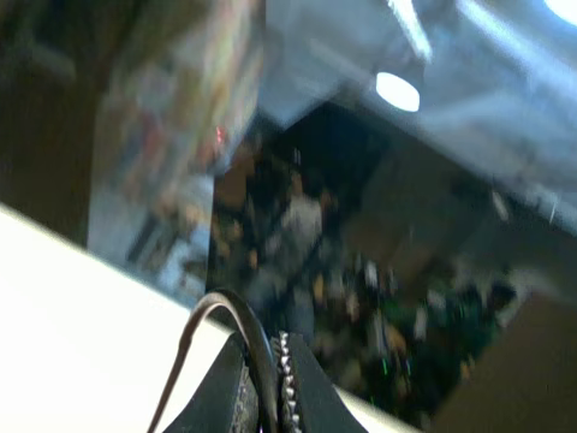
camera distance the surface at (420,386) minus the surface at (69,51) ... 78 centimetres
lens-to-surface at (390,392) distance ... 269 centimetres
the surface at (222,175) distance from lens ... 249 centimetres
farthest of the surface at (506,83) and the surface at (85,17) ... the surface at (506,83)
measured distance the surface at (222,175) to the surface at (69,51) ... 107 centimetres
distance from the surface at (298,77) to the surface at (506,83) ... 135 centimetres
